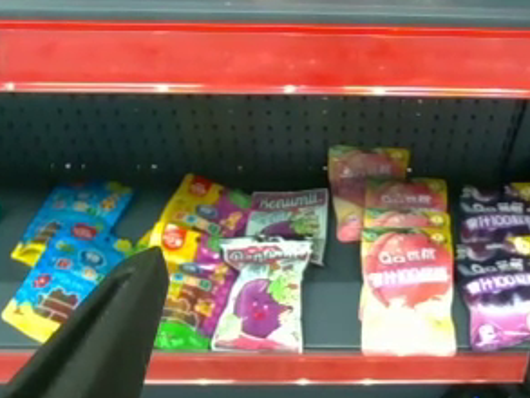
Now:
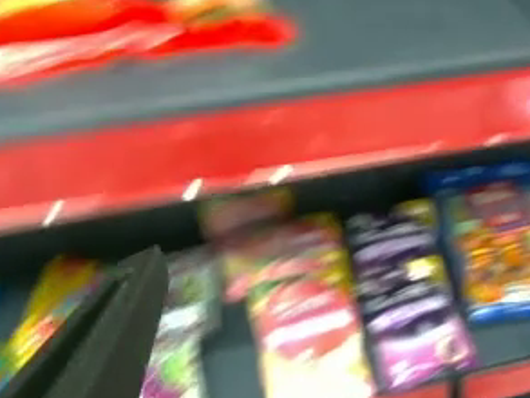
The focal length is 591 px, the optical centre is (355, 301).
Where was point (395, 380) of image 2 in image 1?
[479, 341]
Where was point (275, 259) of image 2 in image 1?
[387, 212]
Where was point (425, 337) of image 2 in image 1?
[514, 308]
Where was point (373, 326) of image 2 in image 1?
[467, 288]
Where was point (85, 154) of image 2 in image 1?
[291, 44]
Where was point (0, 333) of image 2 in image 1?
[129, 234]
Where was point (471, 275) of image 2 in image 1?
out of view
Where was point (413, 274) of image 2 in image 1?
[513, 249]
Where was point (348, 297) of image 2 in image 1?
[448, 257]
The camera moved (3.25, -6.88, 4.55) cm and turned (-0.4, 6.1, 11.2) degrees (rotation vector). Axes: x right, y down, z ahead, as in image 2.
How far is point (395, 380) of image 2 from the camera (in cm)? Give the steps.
Match in image 1: (479, 341)
Lens distortion: small
Without the rotation = (479, 341) rotated by (0.4, -6.1, -11.2) degrees = (420, 318)
Parallax in y = 318 - 380 = -62 px
Pixels from centre = 318 - 301 = 17 px
Depth = (focal length · move down - pixels from centre · move ahead) / parallax = (591 · (-6.88) - 17 · 4.55) / (-62) = (-4066.08 - 77.35) / (-62) = -4143.43 / (-62) = 66.8 cm
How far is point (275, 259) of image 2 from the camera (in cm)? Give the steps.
Match in image 1: (387, 212)
Lens distortion: small
Without the rotation = (387, 212) rotated by (0.4, -6.1, -11.2) degrees = (306, 209)
Parallax in y = 209 - 259 = -50 px
Pixels from centre = 209 - 301 = -92 px
Depth = (focal length · move down - pixels from centre · move ahead) / parallax = (591 · (-6.88) - (-92) · 4.55) / (-50) = (-4066.08 - (-418.6)) / (-50) = -3647.48 / (-50) = 72.9 cm
